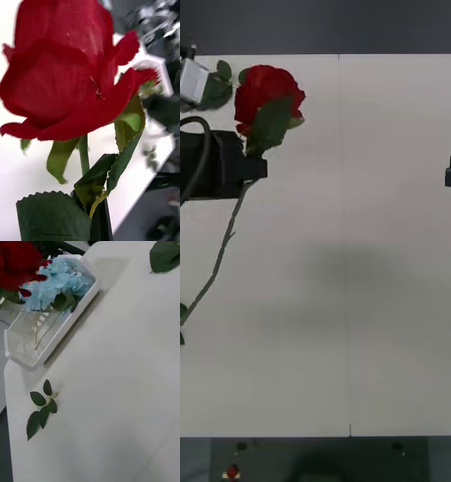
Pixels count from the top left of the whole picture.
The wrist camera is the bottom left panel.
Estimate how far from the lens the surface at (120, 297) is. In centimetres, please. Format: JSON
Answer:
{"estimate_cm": 58.8}
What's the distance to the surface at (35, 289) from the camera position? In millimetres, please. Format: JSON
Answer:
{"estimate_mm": 657}
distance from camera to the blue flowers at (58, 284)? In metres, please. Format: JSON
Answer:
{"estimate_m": 0.671}
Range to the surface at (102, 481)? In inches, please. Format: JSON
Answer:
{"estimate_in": 13.9}
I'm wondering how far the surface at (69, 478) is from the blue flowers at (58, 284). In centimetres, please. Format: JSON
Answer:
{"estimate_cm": 51.2}
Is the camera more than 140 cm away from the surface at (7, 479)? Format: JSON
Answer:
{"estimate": true}
